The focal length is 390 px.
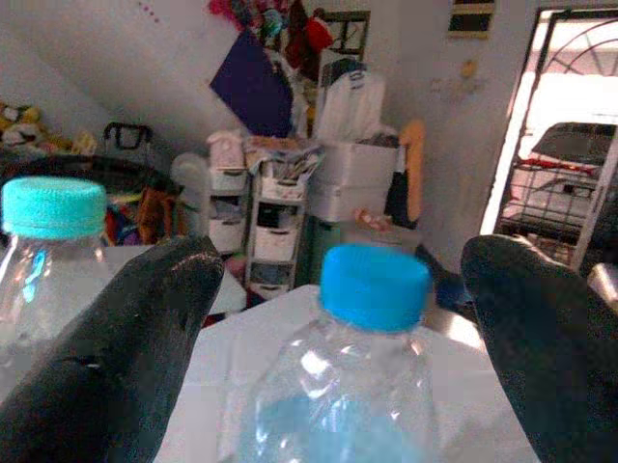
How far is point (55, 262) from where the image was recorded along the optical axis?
0.433ft

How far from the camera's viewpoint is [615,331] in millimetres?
62

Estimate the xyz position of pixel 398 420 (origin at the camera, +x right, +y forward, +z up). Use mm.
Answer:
(25, 108, -54)

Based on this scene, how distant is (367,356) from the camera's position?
0.344 ft

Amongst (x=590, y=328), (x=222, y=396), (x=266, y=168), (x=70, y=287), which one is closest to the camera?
(x=590, y=328)

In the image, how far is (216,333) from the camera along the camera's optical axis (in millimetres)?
463

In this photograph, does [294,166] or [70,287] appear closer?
[70,287]

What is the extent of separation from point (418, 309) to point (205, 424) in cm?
28.3

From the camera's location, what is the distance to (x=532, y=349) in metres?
0.072

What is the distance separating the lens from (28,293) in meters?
0.130

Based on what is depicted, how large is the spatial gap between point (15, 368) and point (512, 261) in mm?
153

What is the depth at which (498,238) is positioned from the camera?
0.305ft

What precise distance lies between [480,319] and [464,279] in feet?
0.035

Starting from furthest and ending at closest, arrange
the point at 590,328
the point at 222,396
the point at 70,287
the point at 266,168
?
the point at 266,168 → the point at 222,396 → the point at 70,287 → the point at 590,328

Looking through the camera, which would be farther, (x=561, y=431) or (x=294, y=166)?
(x=294, y=166)

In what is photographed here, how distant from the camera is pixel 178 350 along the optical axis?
0.075 metres

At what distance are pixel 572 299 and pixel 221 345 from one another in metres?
0.413

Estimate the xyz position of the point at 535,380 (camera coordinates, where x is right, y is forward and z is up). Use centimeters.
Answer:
(4.1, 7.1, -2.8)

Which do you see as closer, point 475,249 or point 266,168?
point 475,249

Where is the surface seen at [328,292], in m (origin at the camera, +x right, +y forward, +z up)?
(0.005, 0.103, -0.018)

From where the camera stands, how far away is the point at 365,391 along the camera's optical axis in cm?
10.7

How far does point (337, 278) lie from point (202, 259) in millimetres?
34

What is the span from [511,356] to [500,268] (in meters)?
0.018
